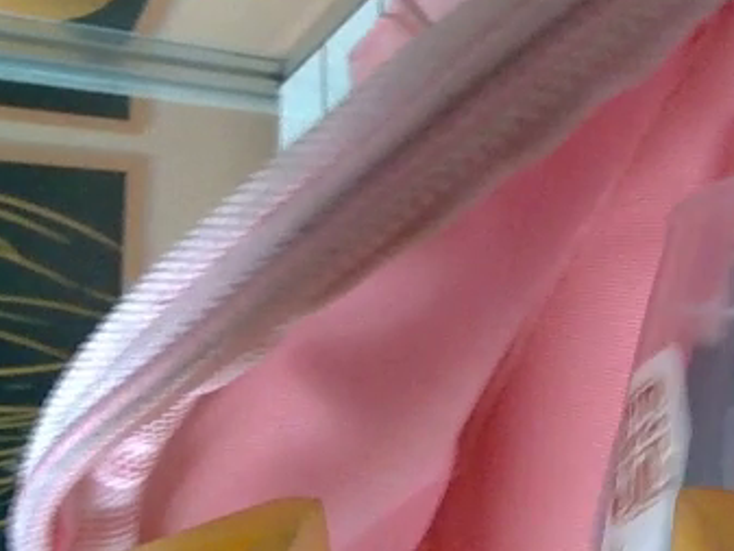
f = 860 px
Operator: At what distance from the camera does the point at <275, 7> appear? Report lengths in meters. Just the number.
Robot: 0.666
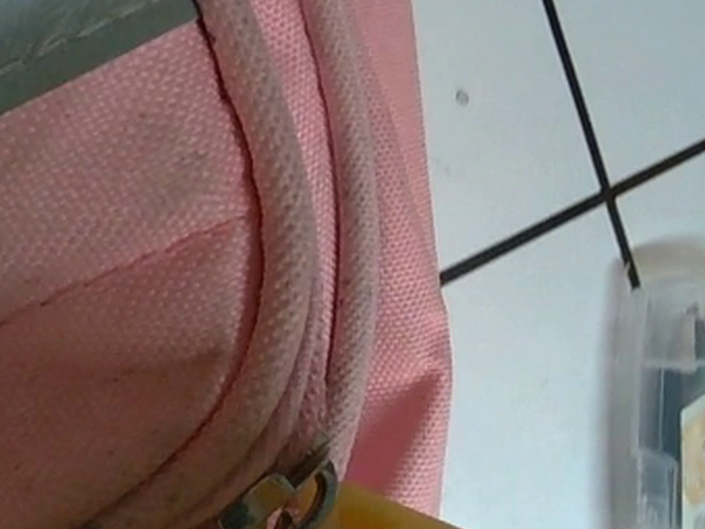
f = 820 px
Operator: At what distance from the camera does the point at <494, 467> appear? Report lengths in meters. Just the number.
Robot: 0.225
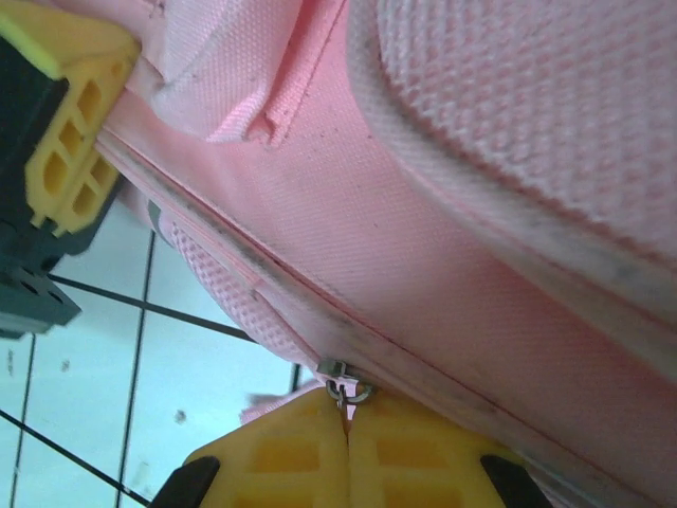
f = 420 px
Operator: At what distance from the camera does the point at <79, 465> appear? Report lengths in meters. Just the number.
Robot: 0.242
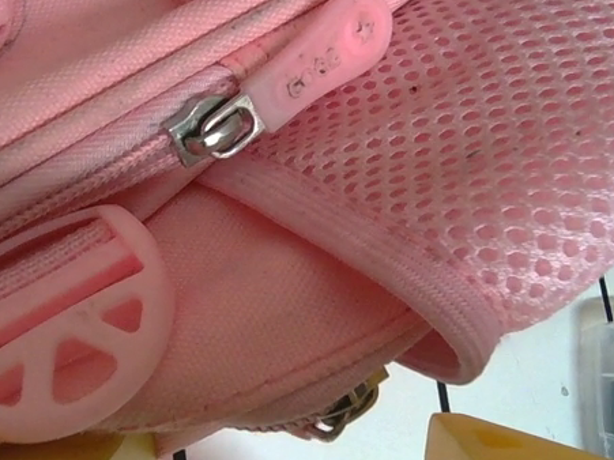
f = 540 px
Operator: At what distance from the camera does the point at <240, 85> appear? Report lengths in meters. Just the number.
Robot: 0.072
